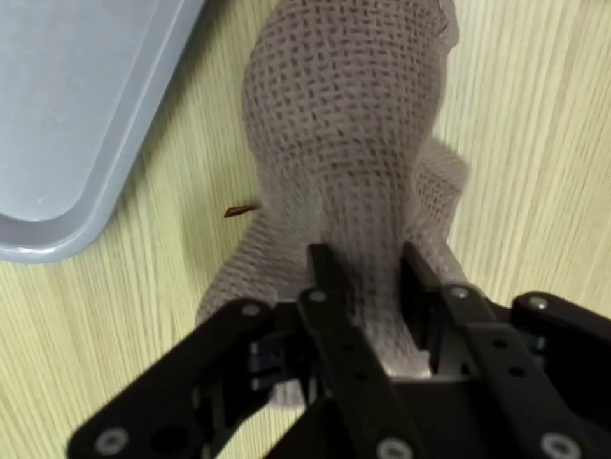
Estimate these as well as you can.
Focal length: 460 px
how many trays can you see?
there's one tray in view.
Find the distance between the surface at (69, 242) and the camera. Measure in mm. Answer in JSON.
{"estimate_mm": 253}
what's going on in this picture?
a black gripper is at a brownish woven cloth on a light wood-grain surface, with part of a gray tray off to the upper left.
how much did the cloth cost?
i can't tell what the cloth cost from a photo.
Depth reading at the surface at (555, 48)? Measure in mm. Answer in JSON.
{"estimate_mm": 236}
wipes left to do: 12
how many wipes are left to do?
there are 12 wipes left to do.
